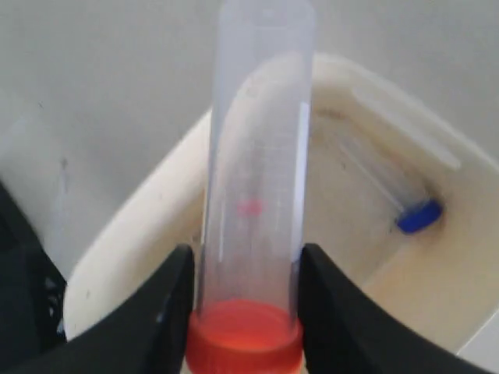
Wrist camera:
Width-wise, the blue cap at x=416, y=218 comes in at 1.8 centimeters.
